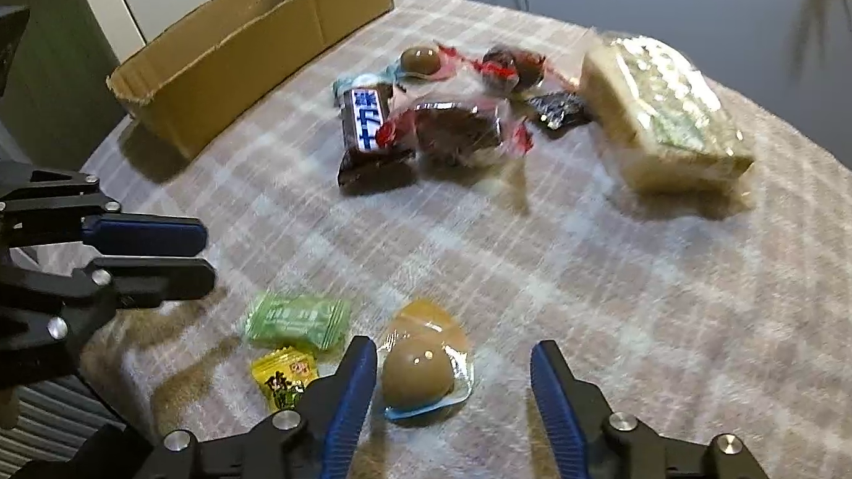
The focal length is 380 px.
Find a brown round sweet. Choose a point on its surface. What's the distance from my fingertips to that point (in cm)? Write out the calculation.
Where the fingertips would meet: pixel (452, 356), depth ~ 12.9 cm
Brown round sweet: pixel (417, 373), depth ~ 12.8 cm
Forward = object depth - fingertip depth = 12.8 - 12.9 = -0.1 cm
Right of the fingertips ~ -1.2 cm
Down from the fingertips ~ 0.6 cm
Distance = sqrt(forward**2 + right**2 + down**2) = sqrt((-0.1)**2 + (-1.2)**2 + 0.6**2) = 1.3 cm
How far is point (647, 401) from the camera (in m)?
0.127
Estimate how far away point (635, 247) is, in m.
0.165
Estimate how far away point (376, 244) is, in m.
0.174
